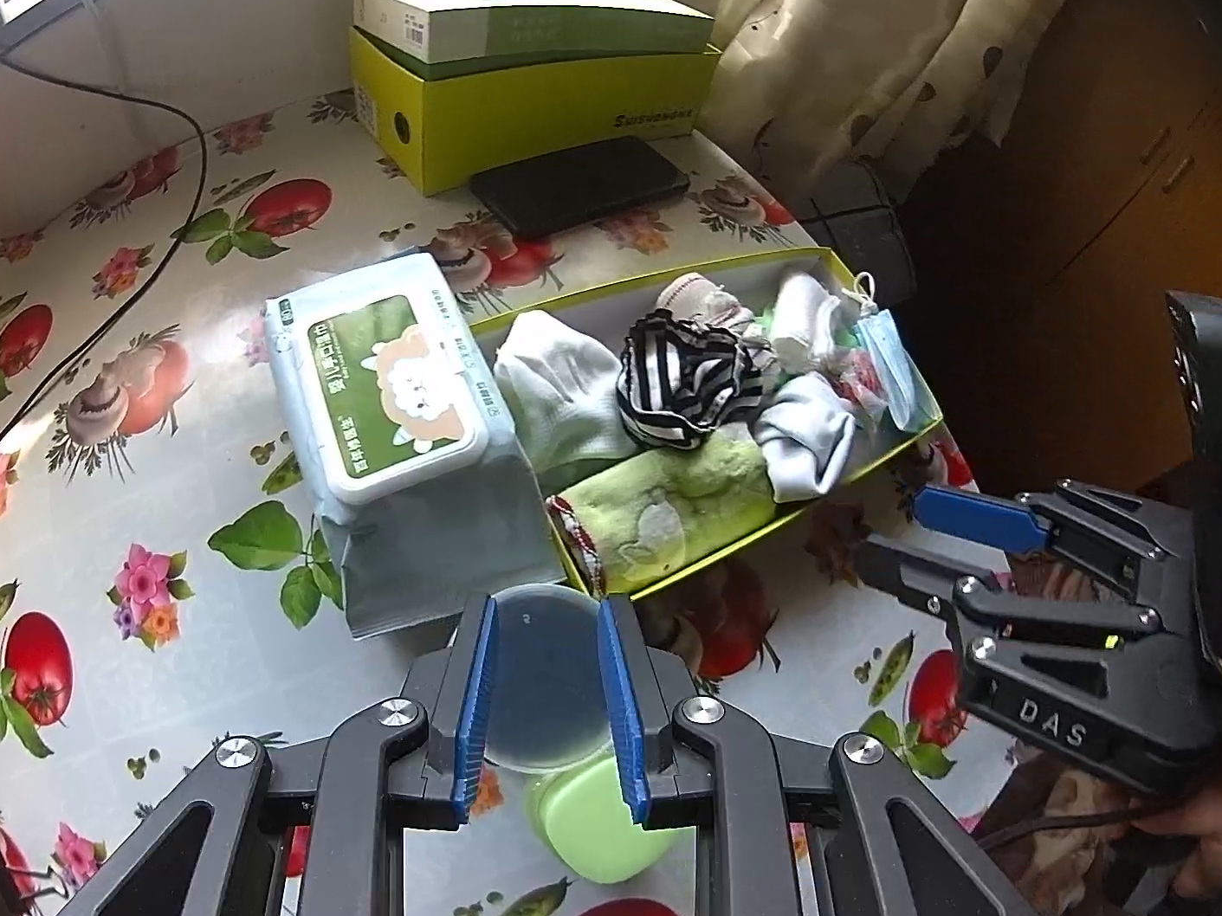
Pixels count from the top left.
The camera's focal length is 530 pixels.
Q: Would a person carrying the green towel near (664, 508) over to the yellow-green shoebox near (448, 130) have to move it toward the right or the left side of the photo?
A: left
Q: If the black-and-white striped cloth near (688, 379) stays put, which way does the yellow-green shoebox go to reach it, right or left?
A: right
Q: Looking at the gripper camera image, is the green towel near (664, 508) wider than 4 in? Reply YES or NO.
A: NO
